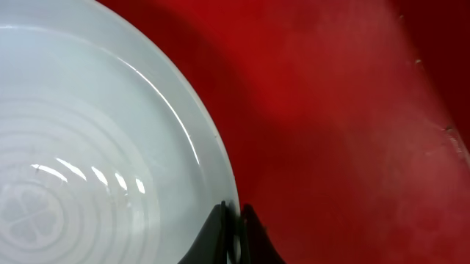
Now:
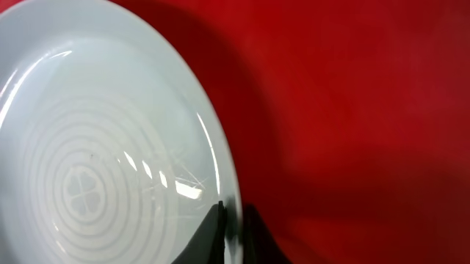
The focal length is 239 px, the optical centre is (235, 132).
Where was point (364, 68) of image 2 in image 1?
[312, 35]
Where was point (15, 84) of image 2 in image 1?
out of view
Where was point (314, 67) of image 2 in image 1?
[273, 35]
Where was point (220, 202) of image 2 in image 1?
on the gripper
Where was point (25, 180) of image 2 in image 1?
out of view
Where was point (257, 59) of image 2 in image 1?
[221, 29]
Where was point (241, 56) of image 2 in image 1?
[206, 26]
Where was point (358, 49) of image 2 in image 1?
[306, 19]
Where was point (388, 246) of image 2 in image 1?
[341, 173]
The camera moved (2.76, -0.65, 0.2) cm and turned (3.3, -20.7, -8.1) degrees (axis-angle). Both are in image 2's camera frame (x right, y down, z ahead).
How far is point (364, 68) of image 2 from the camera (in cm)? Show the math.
Same point in image 1: (312, 35)
Lens distortion: small
Without the rotation = (312, 35) rotated by (-3.3, 20.7, 8.1) degrees = (438, 52)
Shift in x = 438 - 364 = 74 px
Pixels from centre = 438 - 235 = 203 px
Depth = (focal length * move right - pixels from centre * move ahead) / shift = (239 * 2.76 - 203 * 0.2) / 74 = (659.64 - 40.6) / 74 = 619.04 / 74 = 8.4 cm
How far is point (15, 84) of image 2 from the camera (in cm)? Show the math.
Same point in image 1: out of view, so can't triangulate
Estimated depth ≈ 13.5 cm
